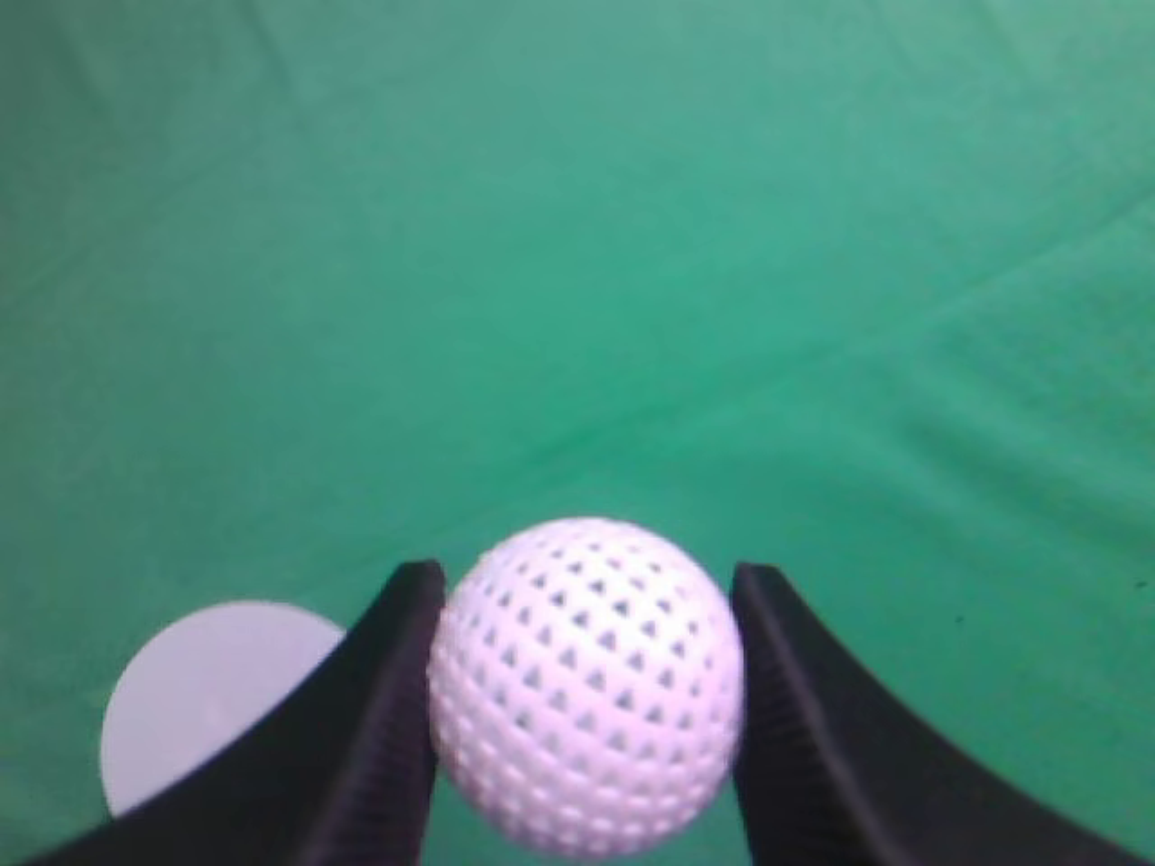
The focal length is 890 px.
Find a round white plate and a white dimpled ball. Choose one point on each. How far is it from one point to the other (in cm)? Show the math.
Round white plate: pixel (204, 700), depth: about 33.7 cm
White dimpled ball: pixel (589, 693), depth: about 9.2 cm
Offset in the image plane: about 16.3 cm
Depth offset = 33.7 - 9.2 = 24.5 cm
Straight-line distance = sqrt(offset in the image plane^2 + depth offset^2) = sqrt(16.3^2 + 24.5^2) = 29.4 cm
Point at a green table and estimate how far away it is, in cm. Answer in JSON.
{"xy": [632, 271], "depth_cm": 30.9}
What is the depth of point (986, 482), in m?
0.283
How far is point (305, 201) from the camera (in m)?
0.337
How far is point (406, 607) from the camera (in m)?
0.102
